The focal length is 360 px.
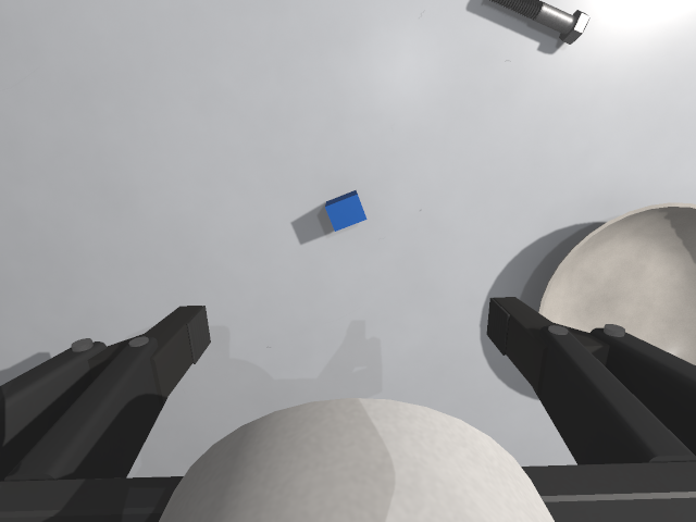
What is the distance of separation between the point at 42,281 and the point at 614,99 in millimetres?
511

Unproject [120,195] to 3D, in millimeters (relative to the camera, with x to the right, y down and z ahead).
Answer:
(-192, -55, 302)

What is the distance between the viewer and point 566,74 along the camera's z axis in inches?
11.05

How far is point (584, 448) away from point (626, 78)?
32.5 cm

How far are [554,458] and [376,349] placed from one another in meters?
0.241

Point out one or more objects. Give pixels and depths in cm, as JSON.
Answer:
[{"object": "bowl", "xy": [633, 278], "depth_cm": 32.8}, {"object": "block", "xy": [345, 210], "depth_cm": 27.7}, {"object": "bolt", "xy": [550, 17], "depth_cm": 25.6}]

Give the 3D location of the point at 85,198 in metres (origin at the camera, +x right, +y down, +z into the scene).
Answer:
(-0.221, -0.053, 0.302)

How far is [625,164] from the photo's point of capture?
302 mm

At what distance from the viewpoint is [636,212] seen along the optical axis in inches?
10.84

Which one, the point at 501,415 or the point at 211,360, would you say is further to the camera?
the point at 501,415

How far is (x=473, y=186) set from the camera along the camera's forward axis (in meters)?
0.305

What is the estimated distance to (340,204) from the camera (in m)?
0.276

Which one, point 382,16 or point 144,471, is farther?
point 144,471

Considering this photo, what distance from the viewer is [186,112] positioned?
0.284 meters

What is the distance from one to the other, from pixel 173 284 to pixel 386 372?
0.219 metres

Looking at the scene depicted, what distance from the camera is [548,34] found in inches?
10.71

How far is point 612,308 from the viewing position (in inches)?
13.25
